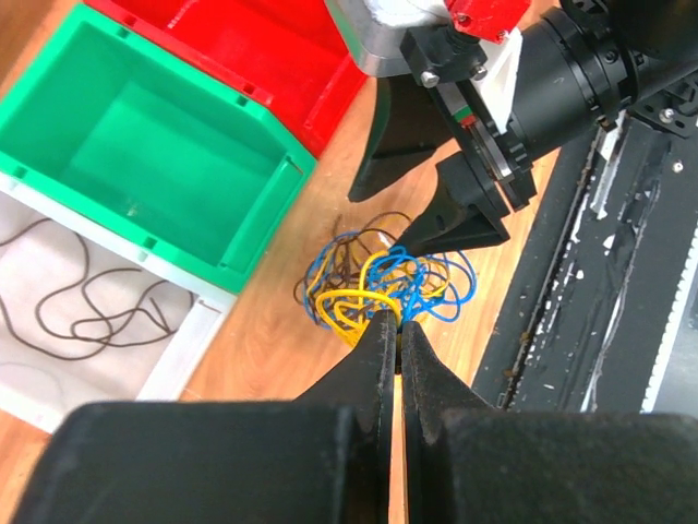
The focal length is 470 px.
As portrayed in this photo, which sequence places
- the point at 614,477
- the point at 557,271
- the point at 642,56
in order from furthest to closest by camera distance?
the point at 557,271 → the point at 642,56 → the point at 614,477

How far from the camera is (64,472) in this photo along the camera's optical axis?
0.110ft

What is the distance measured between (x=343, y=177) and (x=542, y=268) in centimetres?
19.7

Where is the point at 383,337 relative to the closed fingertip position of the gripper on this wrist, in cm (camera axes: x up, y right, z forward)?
(0.1, -0.7, -2.8)

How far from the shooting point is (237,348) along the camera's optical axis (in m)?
0.39

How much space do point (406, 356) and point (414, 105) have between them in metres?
0.17

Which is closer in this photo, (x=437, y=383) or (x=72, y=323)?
(x=437, y=383)

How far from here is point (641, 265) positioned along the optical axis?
1.350 feet

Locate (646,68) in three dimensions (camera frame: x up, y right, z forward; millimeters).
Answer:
(82, 125, 185)

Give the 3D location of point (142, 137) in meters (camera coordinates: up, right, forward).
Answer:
(0.101, -0.165, 0.400)

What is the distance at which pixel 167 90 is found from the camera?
0.38 meters

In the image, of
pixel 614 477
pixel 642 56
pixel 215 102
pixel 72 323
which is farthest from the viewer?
pixel 72 323

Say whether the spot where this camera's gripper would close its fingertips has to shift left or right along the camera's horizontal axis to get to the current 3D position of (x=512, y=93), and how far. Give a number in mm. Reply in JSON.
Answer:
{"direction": "right", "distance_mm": 48}

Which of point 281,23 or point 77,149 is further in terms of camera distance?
point 281,23

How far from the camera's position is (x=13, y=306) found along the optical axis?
14.93 inches

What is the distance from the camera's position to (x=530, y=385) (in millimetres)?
396

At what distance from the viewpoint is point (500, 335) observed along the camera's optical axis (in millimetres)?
406

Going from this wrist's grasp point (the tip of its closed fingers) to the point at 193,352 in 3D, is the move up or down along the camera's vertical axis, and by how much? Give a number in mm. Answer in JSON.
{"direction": "down", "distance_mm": 45}

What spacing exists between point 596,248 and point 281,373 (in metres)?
0.30

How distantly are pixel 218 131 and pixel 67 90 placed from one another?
10.4cm

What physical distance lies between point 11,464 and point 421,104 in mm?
386

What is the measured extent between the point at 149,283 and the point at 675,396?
0.47 metres

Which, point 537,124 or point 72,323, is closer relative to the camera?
point 537,124

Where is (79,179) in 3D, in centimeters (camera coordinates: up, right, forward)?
(6.4, -21.0, 39.2)

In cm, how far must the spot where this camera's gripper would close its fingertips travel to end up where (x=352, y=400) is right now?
6.8

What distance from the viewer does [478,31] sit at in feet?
0.44

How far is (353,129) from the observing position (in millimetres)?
413
